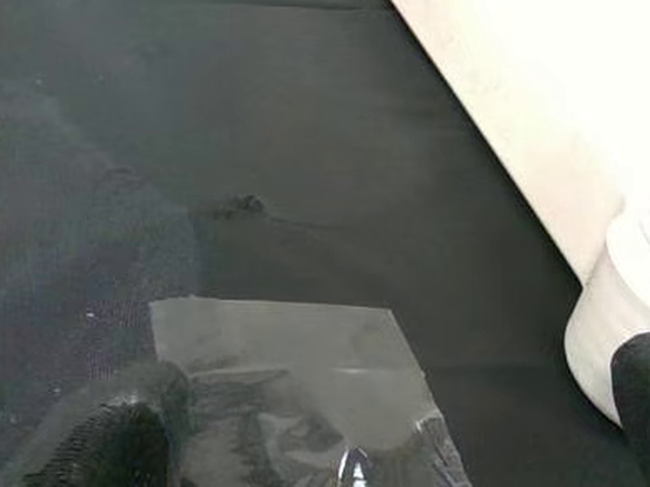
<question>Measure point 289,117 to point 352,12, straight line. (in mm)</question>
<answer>roughly 114 millimeters</answer>
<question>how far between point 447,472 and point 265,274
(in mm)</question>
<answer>roughly 84 millimeters</answer>
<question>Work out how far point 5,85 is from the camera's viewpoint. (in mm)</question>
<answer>roughly 274 millimeters</answer>
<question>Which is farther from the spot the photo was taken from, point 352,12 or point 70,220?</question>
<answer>point 352,12</answer>
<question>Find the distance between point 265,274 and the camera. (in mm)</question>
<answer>roughly 210 millimeters</answer>
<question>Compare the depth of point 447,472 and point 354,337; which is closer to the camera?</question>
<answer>point 447,472</answer>
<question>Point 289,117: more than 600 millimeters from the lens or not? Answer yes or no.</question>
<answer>no</answer>
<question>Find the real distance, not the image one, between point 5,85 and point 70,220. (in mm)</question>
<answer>roughly 88 millimeters</answer>
